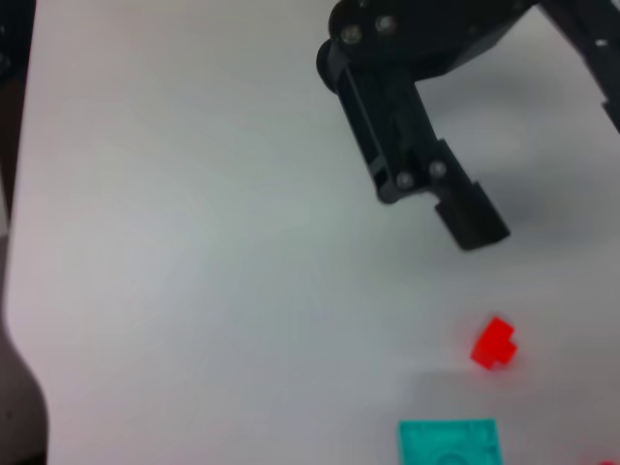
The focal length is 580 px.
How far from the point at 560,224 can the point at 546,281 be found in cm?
2.9

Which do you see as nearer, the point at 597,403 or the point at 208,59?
the point at 597,403

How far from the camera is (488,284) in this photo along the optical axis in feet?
0.825

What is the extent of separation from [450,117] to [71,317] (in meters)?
0.203

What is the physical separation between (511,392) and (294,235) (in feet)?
0.370

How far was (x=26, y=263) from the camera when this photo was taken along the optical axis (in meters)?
0.277

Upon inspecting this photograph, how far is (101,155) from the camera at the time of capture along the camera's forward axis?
0.304 m

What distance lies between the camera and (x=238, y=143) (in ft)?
0.984

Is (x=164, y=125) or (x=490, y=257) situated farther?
(x=164, y=125)

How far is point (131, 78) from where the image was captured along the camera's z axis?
1.077ft

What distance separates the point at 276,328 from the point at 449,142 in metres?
0.125

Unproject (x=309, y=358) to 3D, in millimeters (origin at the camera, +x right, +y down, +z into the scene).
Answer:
(-3, 51, 242)

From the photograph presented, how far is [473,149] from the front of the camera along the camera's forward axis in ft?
0.937

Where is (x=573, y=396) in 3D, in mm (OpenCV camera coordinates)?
(98, 62, 226)

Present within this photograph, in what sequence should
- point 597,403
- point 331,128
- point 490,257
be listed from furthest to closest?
point 331,128 > point 490,257 > point 597,403

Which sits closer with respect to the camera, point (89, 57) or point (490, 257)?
point (490, 257)

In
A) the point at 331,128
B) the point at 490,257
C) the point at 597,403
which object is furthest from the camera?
the point at 331,128

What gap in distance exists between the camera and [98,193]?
292mm

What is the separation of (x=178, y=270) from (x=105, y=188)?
6.3 centimetres

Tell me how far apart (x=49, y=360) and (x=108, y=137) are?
0.393 feet

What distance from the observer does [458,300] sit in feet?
0.817

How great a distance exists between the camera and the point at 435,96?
30.4 cm

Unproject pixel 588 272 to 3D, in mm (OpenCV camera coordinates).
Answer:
(115, 16, 250)
